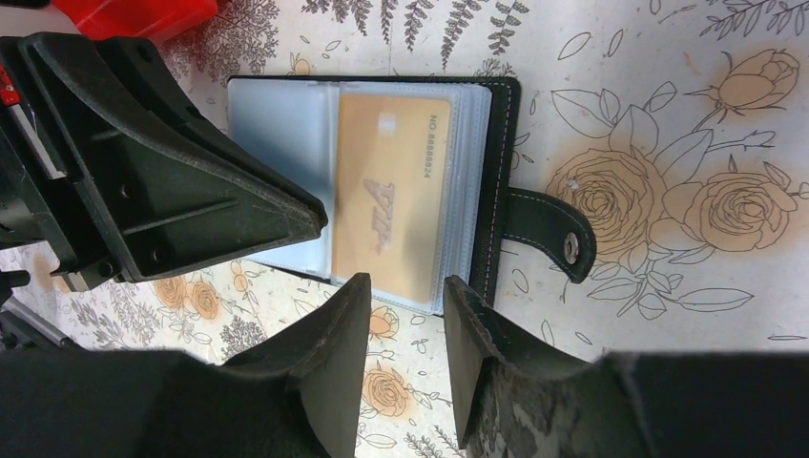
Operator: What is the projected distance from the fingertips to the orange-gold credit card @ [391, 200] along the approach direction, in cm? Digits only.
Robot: 4.4
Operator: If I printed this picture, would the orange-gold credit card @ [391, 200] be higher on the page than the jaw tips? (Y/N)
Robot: Y
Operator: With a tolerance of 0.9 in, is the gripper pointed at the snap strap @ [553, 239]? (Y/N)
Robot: N
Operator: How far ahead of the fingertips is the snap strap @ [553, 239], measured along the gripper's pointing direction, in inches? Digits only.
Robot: 0.8
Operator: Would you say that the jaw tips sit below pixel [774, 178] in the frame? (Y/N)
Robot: Y
